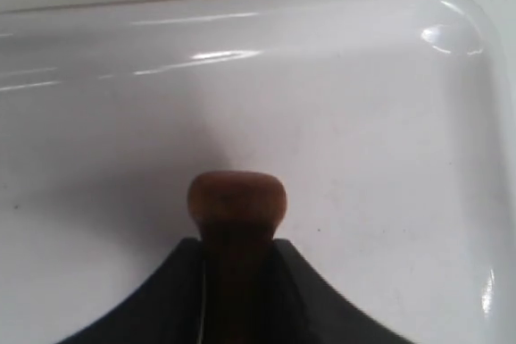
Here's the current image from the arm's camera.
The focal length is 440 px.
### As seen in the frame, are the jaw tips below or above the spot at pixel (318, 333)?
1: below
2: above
2

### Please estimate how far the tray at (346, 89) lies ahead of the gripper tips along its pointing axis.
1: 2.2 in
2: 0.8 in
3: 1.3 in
1

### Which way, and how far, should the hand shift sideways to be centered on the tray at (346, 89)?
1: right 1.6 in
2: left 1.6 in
1

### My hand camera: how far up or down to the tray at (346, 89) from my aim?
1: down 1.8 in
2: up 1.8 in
2

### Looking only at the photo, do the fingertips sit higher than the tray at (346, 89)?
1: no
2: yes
1

